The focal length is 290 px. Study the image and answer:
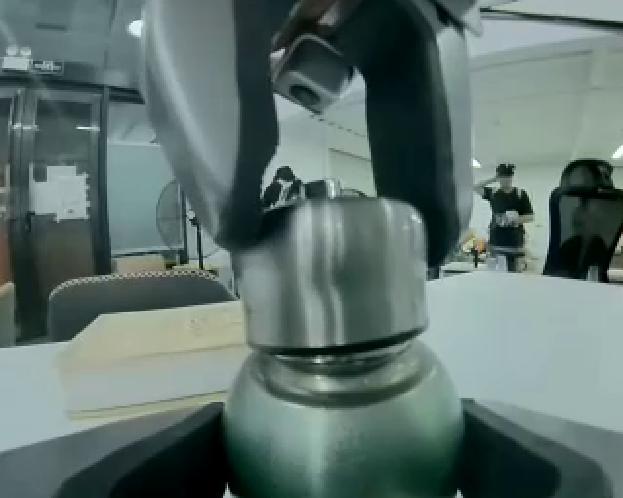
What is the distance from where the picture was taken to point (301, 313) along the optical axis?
2.49 inches

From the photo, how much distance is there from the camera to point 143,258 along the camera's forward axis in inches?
112.26

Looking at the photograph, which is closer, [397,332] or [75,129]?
[397,332]

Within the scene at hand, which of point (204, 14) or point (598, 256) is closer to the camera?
point (204, 14)

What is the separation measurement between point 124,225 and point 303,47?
11.326 ft

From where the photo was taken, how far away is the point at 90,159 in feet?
8.72

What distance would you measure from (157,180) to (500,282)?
3.50 m

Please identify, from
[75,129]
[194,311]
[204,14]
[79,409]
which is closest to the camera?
[204,14]

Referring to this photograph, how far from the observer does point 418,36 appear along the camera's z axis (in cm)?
7.6

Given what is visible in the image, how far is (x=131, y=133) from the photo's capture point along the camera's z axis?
116.47 inches

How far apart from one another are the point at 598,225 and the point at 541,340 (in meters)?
1.15

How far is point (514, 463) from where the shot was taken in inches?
2.13

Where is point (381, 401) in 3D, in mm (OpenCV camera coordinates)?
(16, 36, 63)

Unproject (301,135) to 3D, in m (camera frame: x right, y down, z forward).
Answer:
(-0.159, -1.712, 4.314)

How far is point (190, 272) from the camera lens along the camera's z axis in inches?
18.62

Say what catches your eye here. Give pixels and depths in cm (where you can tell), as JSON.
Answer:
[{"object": "white table", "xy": [620, 356]}, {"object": "travel cup", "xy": [344, 434], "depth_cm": 5.9}]

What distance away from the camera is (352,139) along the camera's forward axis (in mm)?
4964

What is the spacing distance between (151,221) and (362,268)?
3.58 meters
